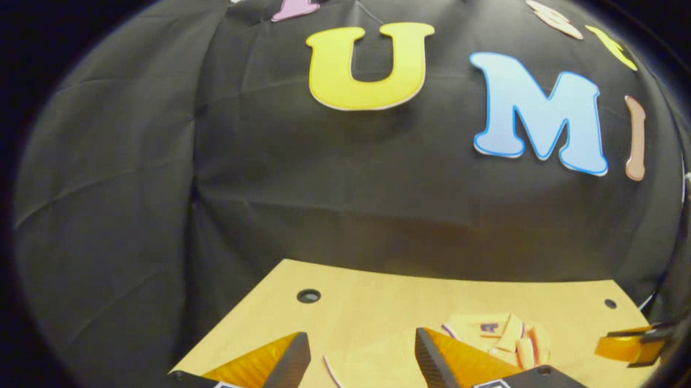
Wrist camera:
Depth estimate for the spot at [258, 331], please.
1: 71.0cm 2: 38.0cm 3: 20.3cm
Answer: 2
Depth estimate for the spot at [346, 264], please.
1: 63.6cm 2: 29.7cm
Answer: 1
Depth estimate for the spot at [337, 51], please.
1: 26.1cm 2: 108.4cm 3: 53.1cm
Answer: 3
Depth estimate for the spot at [378, 152], please.
1: 182.7cm 2: 329.1cm 3: 56.3cm 4: 101.4cm
Answer: 3
Depth estimate for the spot at [469, 156], please.
1: 86.0cm 2: 144.4cm 3: 242.5cm 4: 51.2cm
Answer: 4
Depth estimate for the spot at [555, 189], please.
1: 44.0cm 2: 14.7cm 3: 25.4cm 4: 76.0cm
Answer: 1
From the camera, how far is the spot at [394, 83]?
1: 24.4cm 2: 11.5cm 3: 110.1cm 4: 51.8cm
Answer: 4
